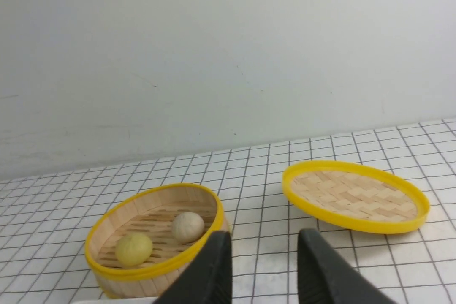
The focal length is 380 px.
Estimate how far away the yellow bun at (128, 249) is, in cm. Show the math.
Physical size ≈ 5.5 cm
Opposite edges: (115, 249), (152, 249)
Size in pixels = 152 − 115 = 37 px
Depth = focal length × physical size ÷ size in pixels = 380 × 5.5 ÷ 37 = 56.5 cm
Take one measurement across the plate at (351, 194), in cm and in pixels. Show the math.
Physical size ≈ 21.7 cm
Opposite edges: (283, 180), (428, 213)
Size in pixels = √((428 − 283)² + (213 − 180)²) = 149 px
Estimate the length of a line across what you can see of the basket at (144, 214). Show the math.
Physical size ≈ 22.6 cm
Opposite edges: (99, 285), (203, 186)
Size in pixels = √((203 − 99)² + (285 − 186)²) = 144 px
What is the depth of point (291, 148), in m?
0.869
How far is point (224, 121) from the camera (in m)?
0.909
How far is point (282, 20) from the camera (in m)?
0.772
